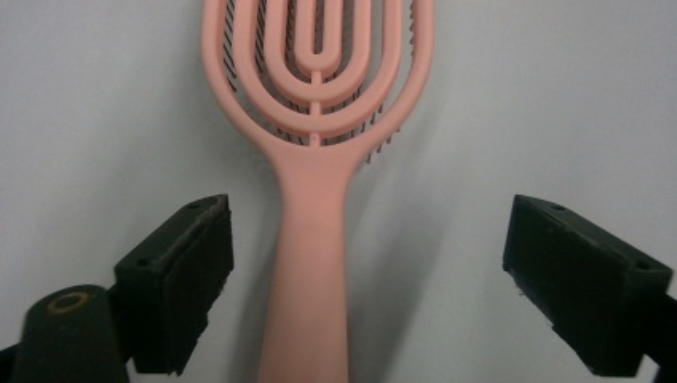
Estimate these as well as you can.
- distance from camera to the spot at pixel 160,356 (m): 0.06
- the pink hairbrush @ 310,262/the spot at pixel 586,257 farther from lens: pink hairbrush @ 310,262
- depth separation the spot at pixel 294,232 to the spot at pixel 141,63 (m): 0.04
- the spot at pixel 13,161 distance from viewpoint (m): 0.13
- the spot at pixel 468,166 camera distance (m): 0.15
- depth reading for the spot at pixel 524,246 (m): 0.09
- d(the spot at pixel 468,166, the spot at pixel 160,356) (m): 0.13
